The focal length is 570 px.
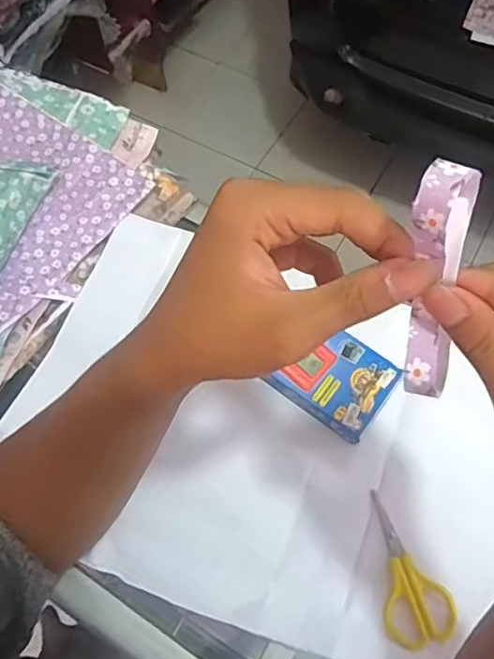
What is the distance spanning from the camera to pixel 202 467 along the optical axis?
50.7 cm

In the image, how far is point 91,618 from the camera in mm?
440

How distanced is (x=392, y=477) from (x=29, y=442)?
0.974ft

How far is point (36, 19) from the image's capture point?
1.347m

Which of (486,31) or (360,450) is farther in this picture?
(486,31)

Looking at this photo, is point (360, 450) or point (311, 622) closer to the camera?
point (311, 622)

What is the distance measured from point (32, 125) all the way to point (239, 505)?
46.6 centimetres

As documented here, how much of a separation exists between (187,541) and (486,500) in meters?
0.248

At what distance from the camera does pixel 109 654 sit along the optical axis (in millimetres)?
405

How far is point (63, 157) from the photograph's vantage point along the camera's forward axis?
622mm

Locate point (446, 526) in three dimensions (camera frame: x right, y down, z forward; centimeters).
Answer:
(16.3, 16.0, 47.6)

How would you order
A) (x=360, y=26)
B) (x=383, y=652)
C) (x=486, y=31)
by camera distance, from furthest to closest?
(x=360, y=26) > (x=486, y=31) > (x=383, y=652)

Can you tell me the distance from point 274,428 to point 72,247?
26.8 cm

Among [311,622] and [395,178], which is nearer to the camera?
[311,622]

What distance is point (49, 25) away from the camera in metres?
1.363

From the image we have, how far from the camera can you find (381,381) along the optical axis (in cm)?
51.1

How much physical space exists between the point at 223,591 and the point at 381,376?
0.218 m

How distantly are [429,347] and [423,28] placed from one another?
178.4cm

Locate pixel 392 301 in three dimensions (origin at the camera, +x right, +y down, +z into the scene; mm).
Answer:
(60, -12, 234)

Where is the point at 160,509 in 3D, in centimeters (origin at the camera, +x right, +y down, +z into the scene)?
(-7.1, 14.9, 49.0)

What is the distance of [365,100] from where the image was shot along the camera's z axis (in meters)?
1.524

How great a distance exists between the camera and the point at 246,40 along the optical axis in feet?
7.238

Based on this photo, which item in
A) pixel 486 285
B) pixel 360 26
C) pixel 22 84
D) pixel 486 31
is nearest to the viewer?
pixel 486 285
